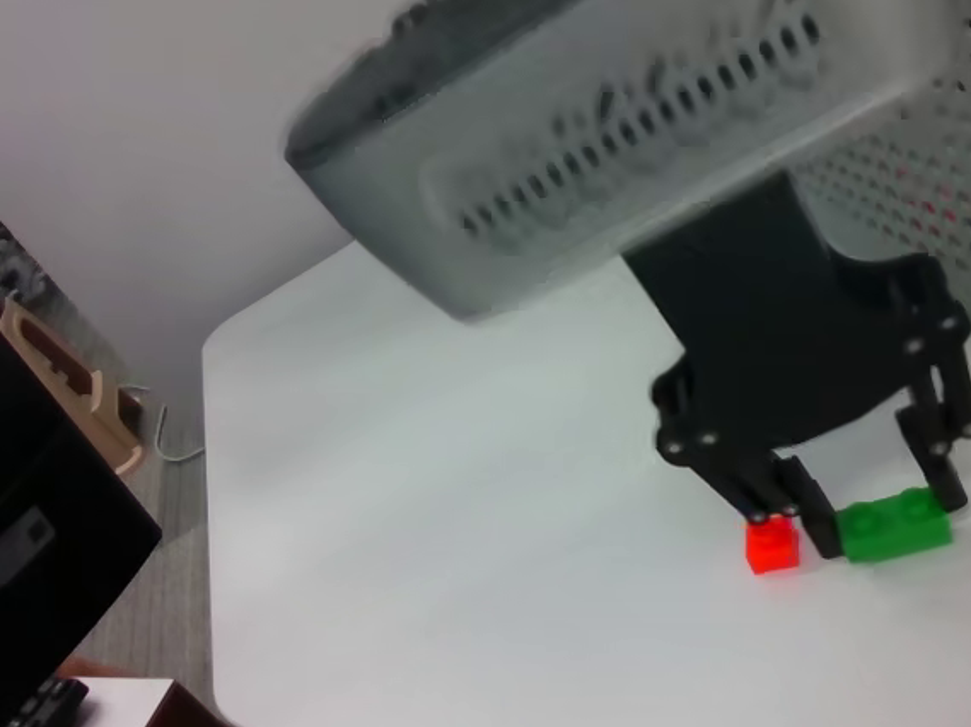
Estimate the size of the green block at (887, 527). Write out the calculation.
Physical size ≈ 3.1 cm
Edges: (842, 539), (944, 512)
Apparent size = √((944 - 842)² + (539 - 512)²) = 106 px
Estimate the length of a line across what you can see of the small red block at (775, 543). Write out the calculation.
Physical size ≈ 1.6 cm
Edges: (746, 549), (797, 540)
Apparent size = √((797 - 746)² + (549 - 540)²) = 52 px
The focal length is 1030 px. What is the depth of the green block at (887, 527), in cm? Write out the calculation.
Distance = focal length · physical size / apparent size = 1030 · 3.1 / 106 = 30.1 cm
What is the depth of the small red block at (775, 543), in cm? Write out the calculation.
Distance = focal length · physical size / apparent size = 1030 · 1.6 / 52 = 31.7 cm
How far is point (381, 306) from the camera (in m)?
0.642
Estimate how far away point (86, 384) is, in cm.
263.8
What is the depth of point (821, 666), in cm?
30.8
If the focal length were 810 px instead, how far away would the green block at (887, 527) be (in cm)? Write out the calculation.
Distance = focal length · physical size / apparent size = 810 · 3.1 / 106 = 23.7 cm
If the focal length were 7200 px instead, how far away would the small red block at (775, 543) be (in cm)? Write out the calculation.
Distance = focal length · physical size / apparent size = 7200 · 1.6 / 52 = 221.5 cm
